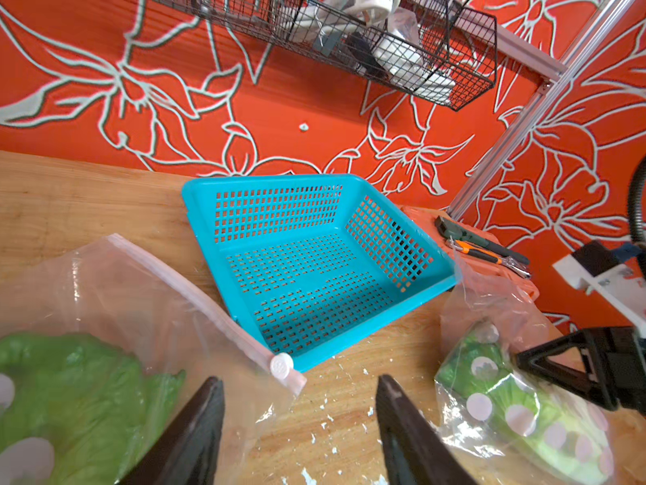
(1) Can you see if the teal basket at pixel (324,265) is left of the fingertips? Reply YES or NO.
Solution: NO
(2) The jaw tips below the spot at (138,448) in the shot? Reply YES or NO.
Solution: NO.
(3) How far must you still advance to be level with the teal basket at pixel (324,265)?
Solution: About 340 millimetres along the axis.
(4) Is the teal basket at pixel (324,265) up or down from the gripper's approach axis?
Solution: Move down.
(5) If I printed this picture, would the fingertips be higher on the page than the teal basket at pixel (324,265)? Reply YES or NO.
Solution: NO.
